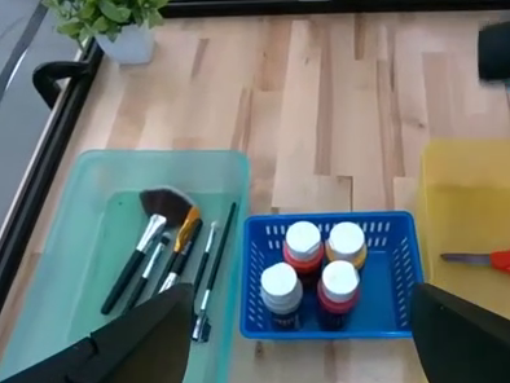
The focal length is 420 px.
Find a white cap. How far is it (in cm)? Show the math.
Pixel: (341, 276)
Opposite edges: (335, 261), (345, 300)
Size in the image = √((345 - 335)² + (300 - 261)²) = 40 px
Actual size ≈ 3.0 cm
Depth = focal length × actual size / size in the image = 420 × 3.0 / 40 = 31.5 cm
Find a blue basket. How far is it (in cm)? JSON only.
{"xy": [392, 269], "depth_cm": 41.1}
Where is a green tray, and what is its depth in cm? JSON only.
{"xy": [99, 224], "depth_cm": 47.5}
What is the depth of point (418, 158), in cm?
47.4
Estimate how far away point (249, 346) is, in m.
0.40
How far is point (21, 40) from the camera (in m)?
2.08
